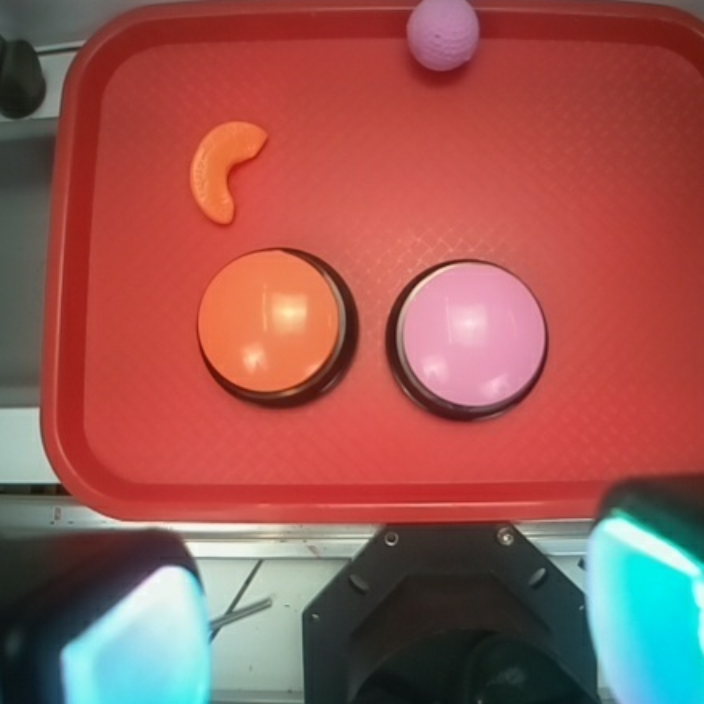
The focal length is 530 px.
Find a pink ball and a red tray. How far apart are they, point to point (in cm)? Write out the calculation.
Pink ball: at (445, 21), depth ≈ 28.7 cm
Red tray: at (586, 157), depth ≈ 31.0 cm
Offset in the image plane ≈ 11.0 cm
Depth offset = 31.0 - 28.7 = 2.3 cm
Distance = sqrt(offset in the image plane^2 + depth offset^2) = sqrt(11.0^2 + 2.3^2) = 11.2 cm
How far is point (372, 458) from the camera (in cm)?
29.3
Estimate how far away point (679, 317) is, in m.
0.30
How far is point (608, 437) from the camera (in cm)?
29.6
